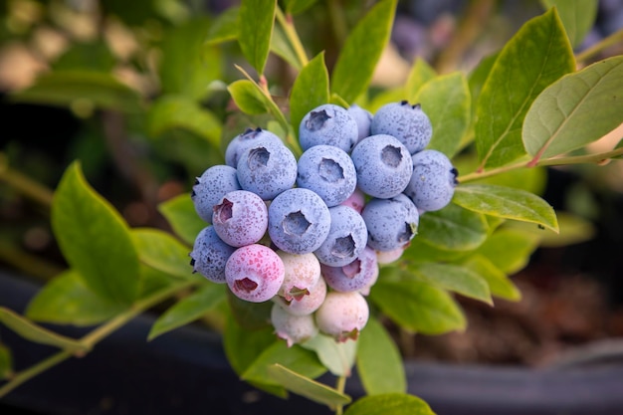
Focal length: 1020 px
Comparing how far the green leaf at (524, 83) and the blueberry at (299, 221) are from the camera, the farther is the green leaf.
The blueberry cluster at (319, 213) is roughly 0.06m across.
End to end, the green leaf at (524, 83) spans about 0.05m.
